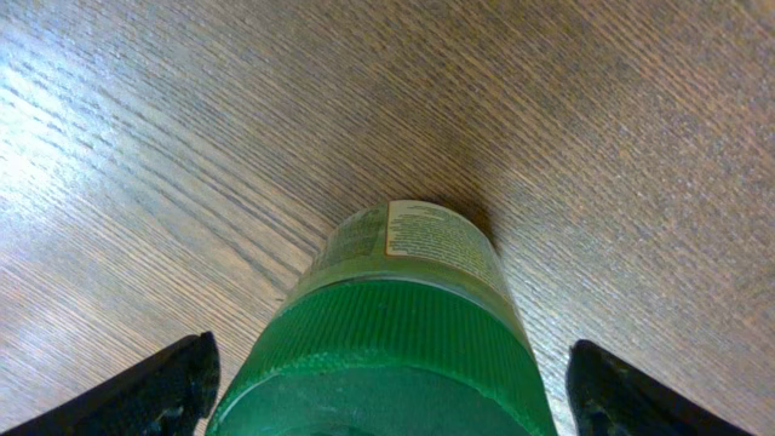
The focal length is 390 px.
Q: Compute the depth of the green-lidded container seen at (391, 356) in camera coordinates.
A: 63 mm.
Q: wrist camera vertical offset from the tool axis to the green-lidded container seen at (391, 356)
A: Up by 25 mm.
